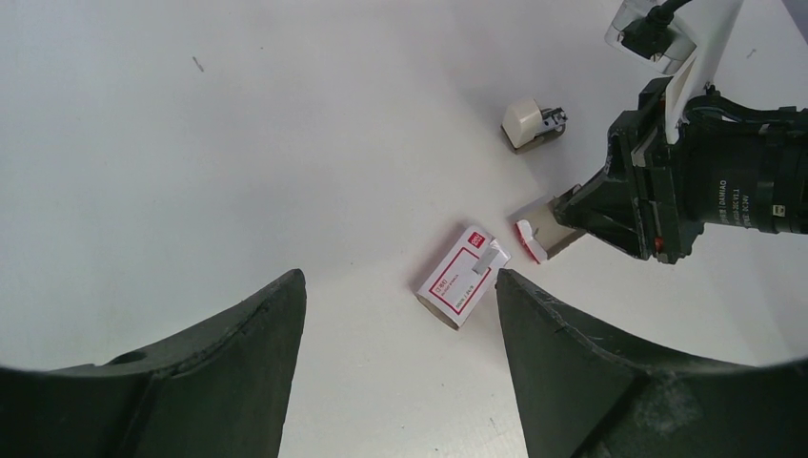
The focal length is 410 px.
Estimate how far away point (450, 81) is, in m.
0.345
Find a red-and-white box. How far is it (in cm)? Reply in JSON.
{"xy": [461, 279], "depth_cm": 28.3}
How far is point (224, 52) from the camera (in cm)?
29.5
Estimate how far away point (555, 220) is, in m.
0.336
